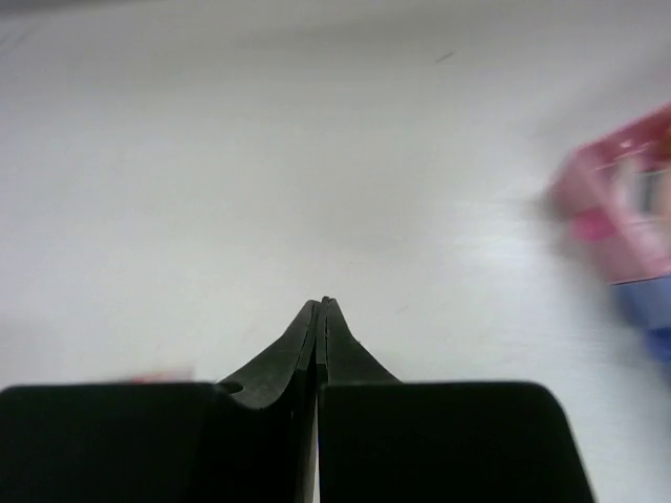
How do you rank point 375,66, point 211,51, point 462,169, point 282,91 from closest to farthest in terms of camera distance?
point 462,169 → point 375,66 → point 282,91 → point 211,51

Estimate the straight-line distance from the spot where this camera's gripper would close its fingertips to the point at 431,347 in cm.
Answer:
15.8

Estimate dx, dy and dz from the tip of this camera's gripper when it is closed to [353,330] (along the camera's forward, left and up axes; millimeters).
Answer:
(152, -17, -36)

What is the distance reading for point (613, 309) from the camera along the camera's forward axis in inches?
10.04

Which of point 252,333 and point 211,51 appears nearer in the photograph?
point 252,333

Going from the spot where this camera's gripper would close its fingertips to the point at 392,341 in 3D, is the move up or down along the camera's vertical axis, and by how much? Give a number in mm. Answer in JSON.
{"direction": "down", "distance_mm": 42}

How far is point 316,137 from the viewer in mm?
329

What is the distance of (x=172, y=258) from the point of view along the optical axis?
354 mm

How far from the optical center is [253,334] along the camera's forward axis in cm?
32.4

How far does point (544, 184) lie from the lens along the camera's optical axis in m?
0.276

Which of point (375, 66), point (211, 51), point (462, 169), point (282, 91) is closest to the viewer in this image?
point (462, 169)

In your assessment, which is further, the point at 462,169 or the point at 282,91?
the point at 282,91

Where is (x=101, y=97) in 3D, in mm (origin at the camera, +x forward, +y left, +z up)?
(404, 233, 154)

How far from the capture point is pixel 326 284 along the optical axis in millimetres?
312

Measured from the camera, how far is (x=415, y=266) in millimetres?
294

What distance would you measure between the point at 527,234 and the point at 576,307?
0.181 ft

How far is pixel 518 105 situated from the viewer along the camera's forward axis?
0.287 meters

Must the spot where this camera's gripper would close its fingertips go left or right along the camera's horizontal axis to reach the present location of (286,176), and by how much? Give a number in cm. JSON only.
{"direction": "left", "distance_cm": 3.6}

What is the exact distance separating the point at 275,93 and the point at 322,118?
2.00 inches

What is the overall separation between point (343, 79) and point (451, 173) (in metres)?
0.117

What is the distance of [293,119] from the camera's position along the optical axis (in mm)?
338

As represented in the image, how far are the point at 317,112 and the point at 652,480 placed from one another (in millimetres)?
330

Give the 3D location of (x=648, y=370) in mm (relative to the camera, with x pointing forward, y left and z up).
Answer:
(246, -187, -70)

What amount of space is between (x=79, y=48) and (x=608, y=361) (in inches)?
21.37

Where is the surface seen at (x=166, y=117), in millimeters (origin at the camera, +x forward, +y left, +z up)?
(376, 157, 125)

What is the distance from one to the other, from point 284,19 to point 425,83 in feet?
0.461

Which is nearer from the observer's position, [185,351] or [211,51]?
[185,351]
